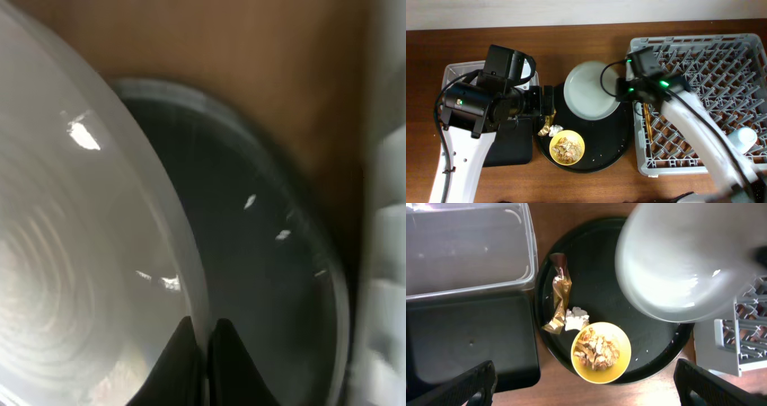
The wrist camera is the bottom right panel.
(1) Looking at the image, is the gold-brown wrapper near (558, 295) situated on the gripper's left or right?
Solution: left
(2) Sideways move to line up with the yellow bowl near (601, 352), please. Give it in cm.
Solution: right: 3.1 cm
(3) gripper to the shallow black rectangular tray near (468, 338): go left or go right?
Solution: left
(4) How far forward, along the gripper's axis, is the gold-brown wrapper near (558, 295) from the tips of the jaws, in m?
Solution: around 0.265 m
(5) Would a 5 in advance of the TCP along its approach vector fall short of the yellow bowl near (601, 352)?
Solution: yes
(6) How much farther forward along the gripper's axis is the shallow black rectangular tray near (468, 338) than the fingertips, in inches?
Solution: around 8.9 in
